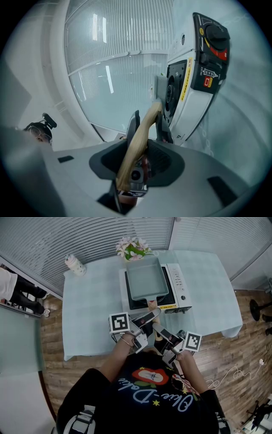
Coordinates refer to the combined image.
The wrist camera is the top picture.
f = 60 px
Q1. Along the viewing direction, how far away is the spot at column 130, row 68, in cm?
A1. Looks like 52.1 cm.

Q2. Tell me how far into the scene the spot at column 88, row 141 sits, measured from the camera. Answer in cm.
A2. Depth: 190.9 cm.

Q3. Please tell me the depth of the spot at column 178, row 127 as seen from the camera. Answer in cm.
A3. Around 13.6 cm.

